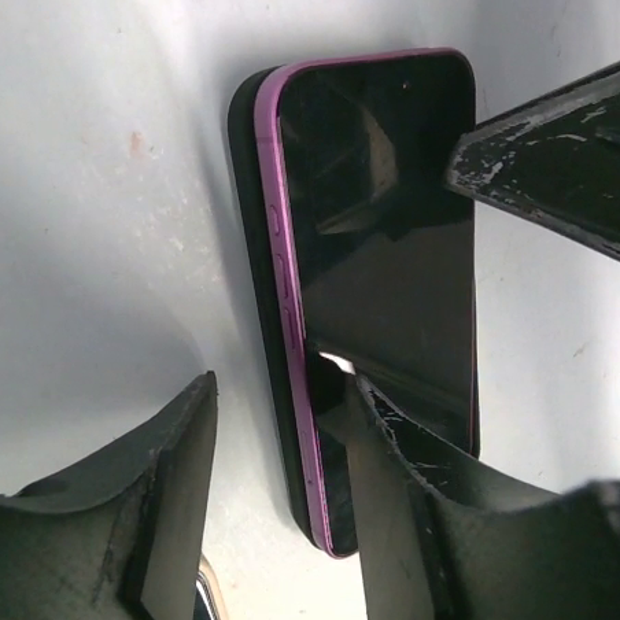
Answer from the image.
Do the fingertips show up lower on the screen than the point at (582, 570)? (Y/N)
N.

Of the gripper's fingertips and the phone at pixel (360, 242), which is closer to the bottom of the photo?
The gripper's fingertips are nearer the bottom of the photo than the phone at pixel (360, 242).

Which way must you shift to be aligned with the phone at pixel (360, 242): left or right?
Relative to the gripper, the phone at pixel (360, 242) is on the right.

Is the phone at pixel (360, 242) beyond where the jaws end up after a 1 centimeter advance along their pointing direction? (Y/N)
Y

